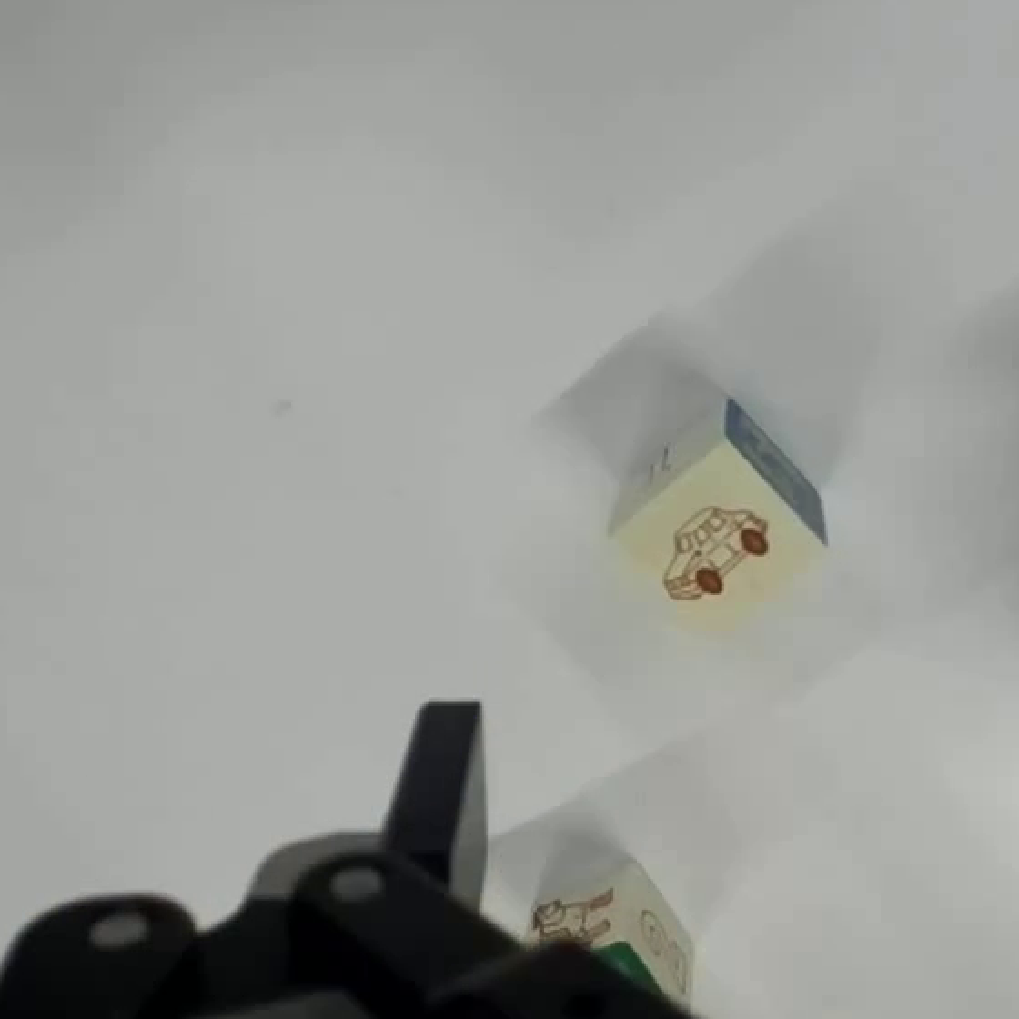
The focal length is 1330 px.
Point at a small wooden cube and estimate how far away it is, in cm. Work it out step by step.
Position in the image: (723, 510)
Endpoints: (645, 579), (791, 462)
Size in the image = sqrt((791 - 645)**2 + (579 - 462)**2) = 187 px
Actual size ~ 3.7 cm
Depth = focal length * actual size / size in the image = 1330 * 3.7 / 187 = 26.3 cm
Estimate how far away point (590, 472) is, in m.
0.28
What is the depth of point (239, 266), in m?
0.27
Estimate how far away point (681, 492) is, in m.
0.26
